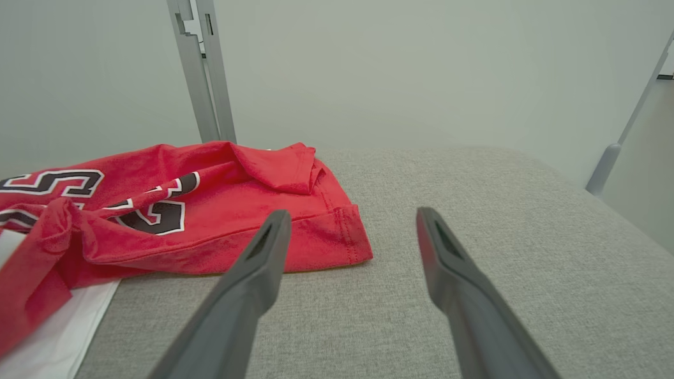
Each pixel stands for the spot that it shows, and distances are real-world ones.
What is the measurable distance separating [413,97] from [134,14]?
21.98 inches

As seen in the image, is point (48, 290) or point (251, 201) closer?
point (48, 290)

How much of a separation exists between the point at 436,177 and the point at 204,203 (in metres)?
0.247

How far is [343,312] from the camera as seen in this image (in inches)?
8.04

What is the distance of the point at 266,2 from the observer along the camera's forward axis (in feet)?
1.874

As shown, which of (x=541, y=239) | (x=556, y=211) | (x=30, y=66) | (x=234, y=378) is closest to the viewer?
(x=234, y=378)

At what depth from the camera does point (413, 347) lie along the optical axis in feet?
0.613

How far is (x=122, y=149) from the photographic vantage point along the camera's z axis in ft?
2.265

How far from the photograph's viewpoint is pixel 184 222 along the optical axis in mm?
265

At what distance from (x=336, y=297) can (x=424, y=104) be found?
0.587 metres

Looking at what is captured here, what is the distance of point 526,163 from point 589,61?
0.479 m

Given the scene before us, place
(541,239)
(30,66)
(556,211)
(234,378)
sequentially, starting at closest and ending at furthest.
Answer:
(234,378) < (541,239) < (556,211) < (30,66)

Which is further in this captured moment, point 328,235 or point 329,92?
point 329,92

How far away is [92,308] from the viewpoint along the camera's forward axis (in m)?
0.198

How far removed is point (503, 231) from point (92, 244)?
31.9cm

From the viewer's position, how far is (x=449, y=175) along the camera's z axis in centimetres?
36.7

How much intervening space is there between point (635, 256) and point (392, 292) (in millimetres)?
222

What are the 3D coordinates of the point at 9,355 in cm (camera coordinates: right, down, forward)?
(-18.7, 9.5, 17.0)

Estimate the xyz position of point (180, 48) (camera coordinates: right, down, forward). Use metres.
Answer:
(-0.298, -0.268, 0.599)

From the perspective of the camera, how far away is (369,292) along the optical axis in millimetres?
218

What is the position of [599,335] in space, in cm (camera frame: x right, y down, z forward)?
(17.0, 9.4, 19.5)

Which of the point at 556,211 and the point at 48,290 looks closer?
the point at 48,290

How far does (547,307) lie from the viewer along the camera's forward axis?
0.212 meters
